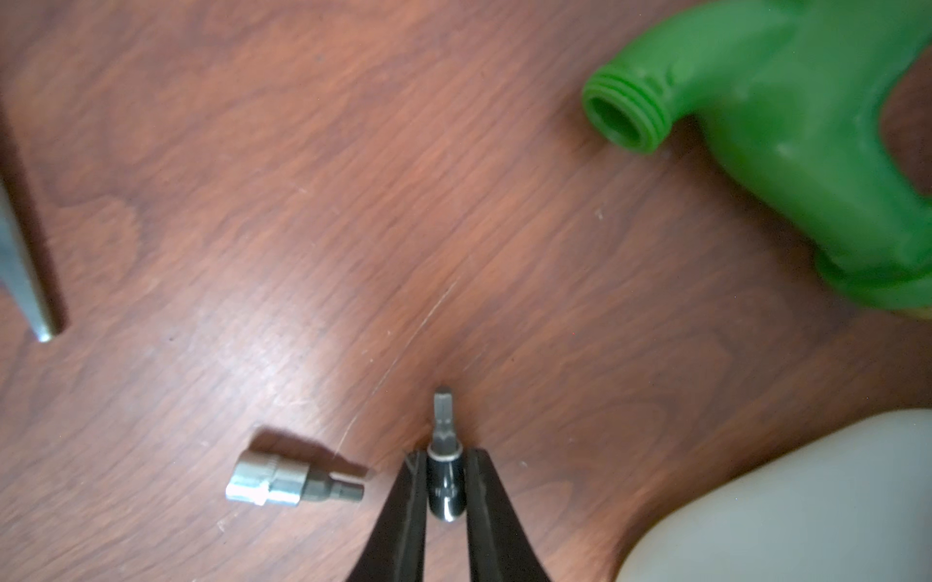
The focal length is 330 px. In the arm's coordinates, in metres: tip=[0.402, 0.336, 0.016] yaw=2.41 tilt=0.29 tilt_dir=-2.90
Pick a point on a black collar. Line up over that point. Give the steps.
Black collar: pixel (445, 484)
Spot straight below the gripper: (452, 471)
Error right in the picture ~ -0.003 m
Error up in the picture ~ 0.004 m
Picture right, in the arm's axes = (cos(yaw), sin(yaw)) = (cos(2.41), sin(2.41)) = (-0.744, 0.668)
Picture up, in the arm's axes = (-sin(yaw), cos(yaw)) = (-0.668, -0.744)
Move = error right * picture right + error up * picture up = -0.003 * (-0.744, 0.668) + 0.004 * (-0.668, -0.744) = (0.000, -0.005) m
Goal = tip + move = (0.402, 0.336) + (0.000, -0.005) = (0.402, 0.331) m
Distance to move = sqrt(0.000**2 + (-0.005)**2) = 0.005 m
Already lined up (within 0.02 m)? 0.005 < 0.02, so yes
